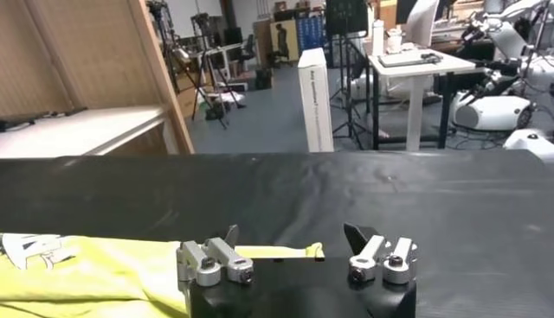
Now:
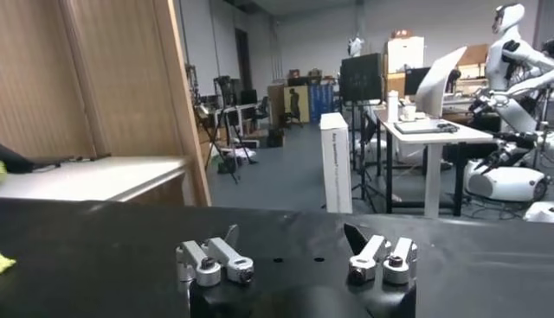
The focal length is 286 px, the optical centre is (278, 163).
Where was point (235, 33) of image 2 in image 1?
out of view
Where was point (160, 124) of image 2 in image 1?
[133, 71]
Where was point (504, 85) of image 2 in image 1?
[499, 6]
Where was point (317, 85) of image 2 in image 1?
[305, 18]
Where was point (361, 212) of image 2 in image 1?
[347, 149]
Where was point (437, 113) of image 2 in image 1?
[426, 43]
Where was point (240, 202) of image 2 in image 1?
[229, 148]
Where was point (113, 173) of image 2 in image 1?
[89, 127]
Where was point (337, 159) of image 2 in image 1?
[316, 98]
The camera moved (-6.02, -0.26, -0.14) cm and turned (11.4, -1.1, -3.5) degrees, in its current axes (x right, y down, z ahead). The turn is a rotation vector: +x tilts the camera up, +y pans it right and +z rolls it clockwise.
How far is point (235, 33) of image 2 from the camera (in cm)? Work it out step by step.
Same point in image 1: out of view, so can't triangulate
Depth by eye ≈ 677.7 cm
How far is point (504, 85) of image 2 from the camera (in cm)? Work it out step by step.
Same point in image 1: (499, 6)
Lens distortion: small
With the camera's turn undone = (499, 6) rotated by (-11.4, 1.1, 3.5) degrees = (497, 84)
Parallax in x = 497 - 504 = -7 px, too small to triangulate
Depth by eye ≈ 230.7 cm
